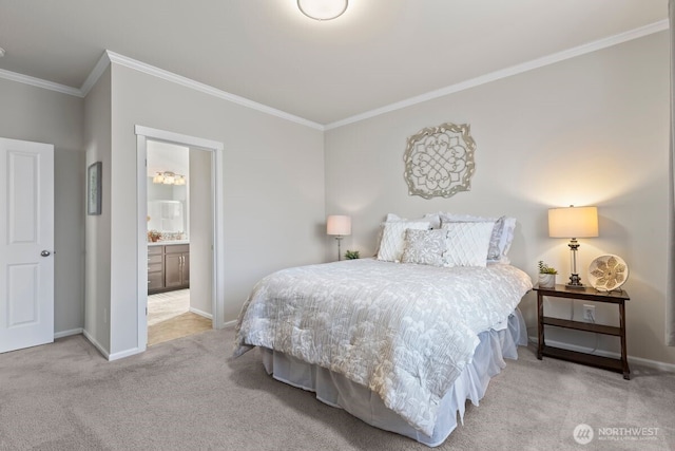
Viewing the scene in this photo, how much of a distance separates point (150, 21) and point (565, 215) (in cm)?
349

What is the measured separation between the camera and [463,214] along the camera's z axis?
345cm

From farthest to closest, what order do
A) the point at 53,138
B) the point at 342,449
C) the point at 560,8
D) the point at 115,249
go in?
the point at 53,138, the point at 115,249, the point at 560,8, the point at 342,449

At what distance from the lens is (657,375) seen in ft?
7.73

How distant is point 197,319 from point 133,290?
4.35 feet

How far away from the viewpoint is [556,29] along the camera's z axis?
2537mm

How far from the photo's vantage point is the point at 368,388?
169 centimetres

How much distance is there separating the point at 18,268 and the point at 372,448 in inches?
140

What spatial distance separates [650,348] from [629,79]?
2.14m

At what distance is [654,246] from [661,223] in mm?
184

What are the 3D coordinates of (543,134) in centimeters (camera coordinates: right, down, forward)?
(192, -85, 302)

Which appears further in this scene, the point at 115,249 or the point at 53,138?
the point at 53,138

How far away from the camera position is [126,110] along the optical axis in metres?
2.88

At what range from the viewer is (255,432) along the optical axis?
174cm

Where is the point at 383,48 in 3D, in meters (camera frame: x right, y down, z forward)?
(0.39, -1.52, 2.77)

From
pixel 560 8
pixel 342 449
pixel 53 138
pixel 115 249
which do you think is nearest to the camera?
pixel 342 449

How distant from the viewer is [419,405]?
1.48 metres

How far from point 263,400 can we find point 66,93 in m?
3.71

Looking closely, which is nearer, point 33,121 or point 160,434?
point 160,434

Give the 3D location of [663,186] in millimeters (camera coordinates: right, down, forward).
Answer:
(2490, -298, 2473)

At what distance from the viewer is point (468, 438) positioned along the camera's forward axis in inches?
65.6

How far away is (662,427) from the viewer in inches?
68.9

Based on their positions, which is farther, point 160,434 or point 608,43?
point 608,43
